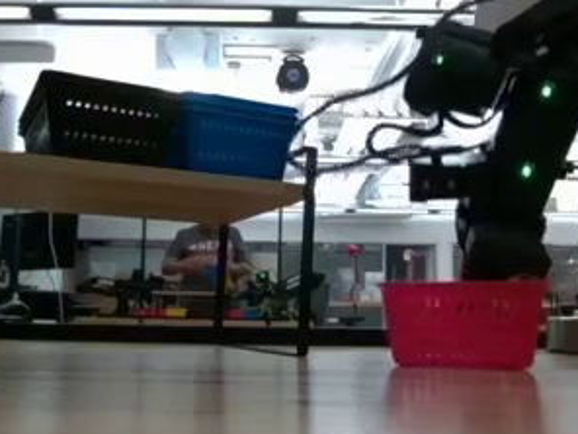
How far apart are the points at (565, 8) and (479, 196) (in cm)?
14.4
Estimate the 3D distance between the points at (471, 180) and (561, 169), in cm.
6.5
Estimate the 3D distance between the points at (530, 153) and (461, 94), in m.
0.068
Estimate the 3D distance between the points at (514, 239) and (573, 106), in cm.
11.0
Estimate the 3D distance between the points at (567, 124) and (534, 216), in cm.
7.3
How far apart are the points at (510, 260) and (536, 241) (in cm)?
2.5
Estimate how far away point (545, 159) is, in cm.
47.9
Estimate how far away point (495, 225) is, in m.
0.463
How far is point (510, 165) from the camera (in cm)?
48.7
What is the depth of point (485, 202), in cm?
50.4
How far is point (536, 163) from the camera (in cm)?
48.0
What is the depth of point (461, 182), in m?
0.499
